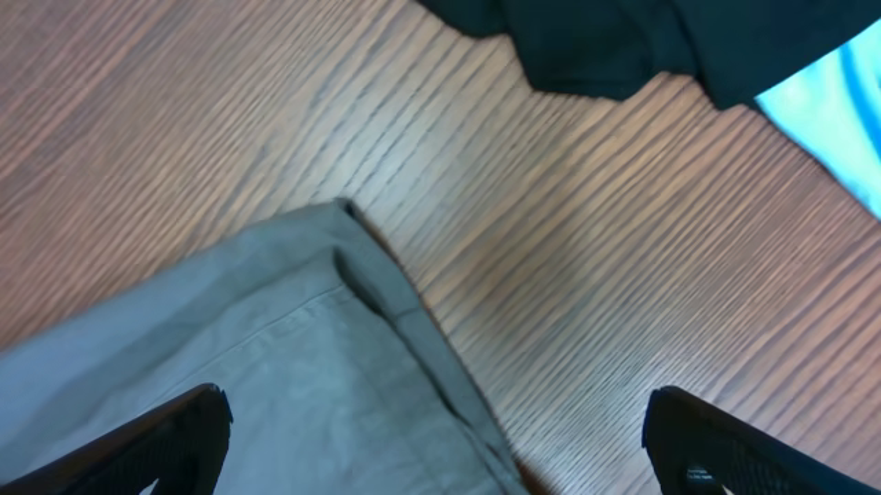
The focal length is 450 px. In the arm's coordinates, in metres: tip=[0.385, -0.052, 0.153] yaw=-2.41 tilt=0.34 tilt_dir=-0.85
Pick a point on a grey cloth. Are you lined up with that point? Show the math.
Grey cloth: at (285, 318)
Where the gripper would land: (436, 281)
Gap right in the picture ~ -0.085 m
Gap up in the picture ~ -0.022 m
Picture right, in the arm's axes = (cos(yaw), sin(yaw)) = (cos(-2.41), sin(-2.41)) = (-0.744, -0.668)
Picture up, in the arm's axes = (-sin(yaw), cos(yaw)) = (0.668, -0.744)
Move = gap right * picture right + gap up * picture up = -0.085 * (-0.744, -0.668) + (-0.022) * (0.668, -0.744) = (0.049, 0.073) m
Target = tip + move = (0.385, -0.052) + (0.049, 0.073) = (0.434, 0.021) m
Distance to move = sqrt(0.049**2 + 0.073**2) = 0.088 m
Lined up (within 0.02 m)? 0.088 >= 0.02, so no
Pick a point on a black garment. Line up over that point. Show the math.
Black garment: at (598, 46)
Where the gripper would land: (436, 281)
Gap right in the picture ~ 0.082 m
Gap up in the picture ~ 0.126 m
Picture right, in the arm's axes = (cos(yaw), sin(yaw)) = (cos(-2.41), sin(-2.41)) = (-0.744, -0.668)
Picture up, in the arm's axes = (-sin(yaw), cos(yaw)) = (0.668, -0.744)
Move = gap right * picture right + gap up * picture up = 0.082 * (-0.744, -0.668) + 0.126 * (0.668, -0.744) = (0.023, -0.149) m
Target = tip + move = (0.385, -0.052) + (0.023, -0.149) = (0.408, -0.201) m
Distance to move = sqrt(0.023**2 + (-0.149)**2) = 0.151 m
Already lined up (within 0.02 m)? 0.151 >= 0.02, so no
